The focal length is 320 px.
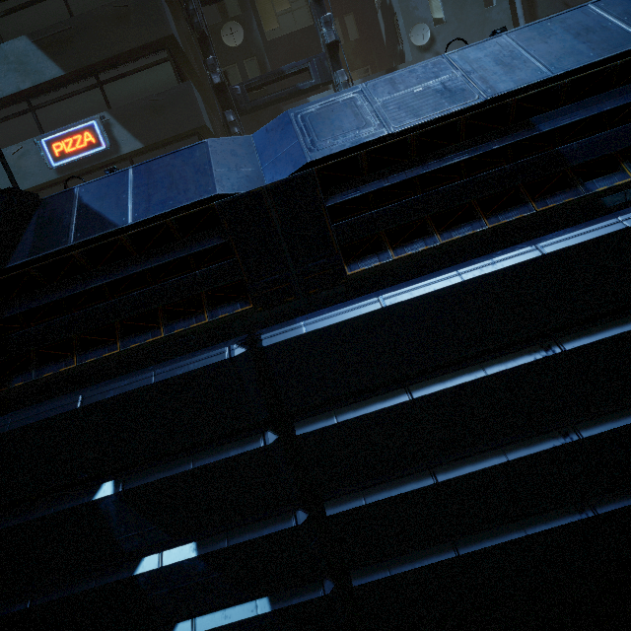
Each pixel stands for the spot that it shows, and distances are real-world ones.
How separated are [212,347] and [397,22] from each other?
18.1 meters

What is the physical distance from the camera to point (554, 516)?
3.36 meters

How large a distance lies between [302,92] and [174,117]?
4.96 m

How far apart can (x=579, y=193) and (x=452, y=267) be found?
1.47 meters

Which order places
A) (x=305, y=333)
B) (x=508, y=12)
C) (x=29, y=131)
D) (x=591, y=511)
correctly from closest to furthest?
(x=305, y=333) → (x=591, y=511) → (x=29, y=131) → (x=508, y=12)

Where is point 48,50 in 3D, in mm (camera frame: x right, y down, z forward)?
(-9173, -9105, 10852)

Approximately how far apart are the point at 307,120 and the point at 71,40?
13.3m

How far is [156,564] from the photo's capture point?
10.9 ft

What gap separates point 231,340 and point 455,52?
395 cm

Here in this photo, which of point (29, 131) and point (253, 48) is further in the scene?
point (253, 48)

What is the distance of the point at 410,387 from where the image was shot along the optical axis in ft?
10.1

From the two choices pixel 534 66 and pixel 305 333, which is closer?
pixel 305 333

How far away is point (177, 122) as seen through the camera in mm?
11320

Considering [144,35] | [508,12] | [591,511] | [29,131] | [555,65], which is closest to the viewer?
[555,65]

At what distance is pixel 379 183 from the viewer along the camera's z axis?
312 cm

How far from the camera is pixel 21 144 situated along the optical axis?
1135 centimetres

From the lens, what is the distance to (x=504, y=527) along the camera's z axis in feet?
11.1

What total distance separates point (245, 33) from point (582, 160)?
1585cm

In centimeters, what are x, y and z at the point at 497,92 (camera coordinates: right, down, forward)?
(177, -217, 307)

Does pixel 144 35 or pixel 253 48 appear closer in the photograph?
pixel 144 35

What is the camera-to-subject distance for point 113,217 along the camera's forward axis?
10.8ft

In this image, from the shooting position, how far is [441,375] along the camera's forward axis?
3105mm

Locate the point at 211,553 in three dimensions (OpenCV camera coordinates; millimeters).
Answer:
(-1085, 2484, 3291)
